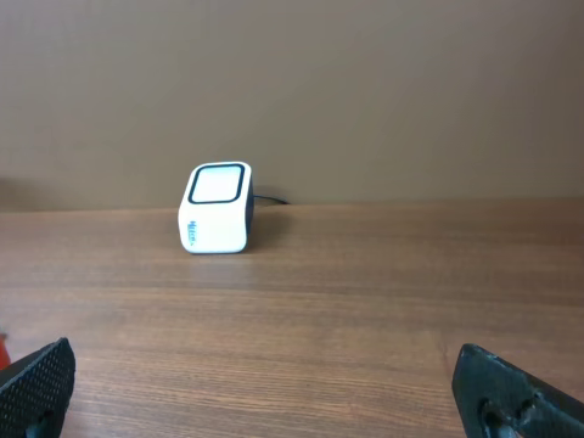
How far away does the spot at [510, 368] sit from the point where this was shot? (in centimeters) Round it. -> Approximately 8 cm
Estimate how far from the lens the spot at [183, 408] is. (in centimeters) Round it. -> Approximately 30 cm
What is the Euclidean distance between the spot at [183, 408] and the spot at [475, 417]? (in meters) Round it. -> Approximately 0.27 m
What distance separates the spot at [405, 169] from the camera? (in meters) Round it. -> Approximately 0.60 m
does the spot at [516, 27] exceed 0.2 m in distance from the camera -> Yes
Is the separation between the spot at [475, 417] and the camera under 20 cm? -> Yes
